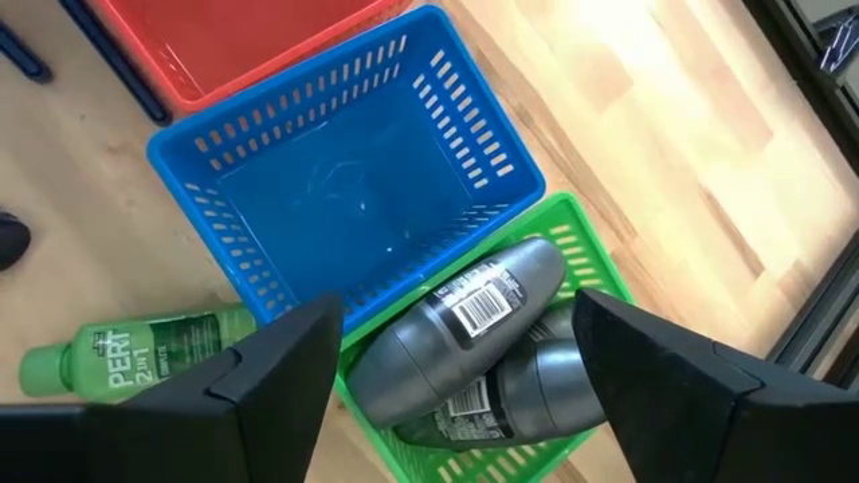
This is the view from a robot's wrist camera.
<question>How should the gripper move laterally to back off from the blue tray at pixel [348, 188]: to the right or to the left?</question>
<answer>right</answer>
<question>For a robot that picked up the blue tray at pixel [348, 188], which way would it carry it to reach the green tray at pixel [589, 255], left or right in the frame?</question>
<answer>right</answer>
<question>Assess: does a 20 cm forward motion of the gripper take the fingertips past the green tray at pixel [589, 255]? Answer yes or no.</question>
<answer>yes</answer>
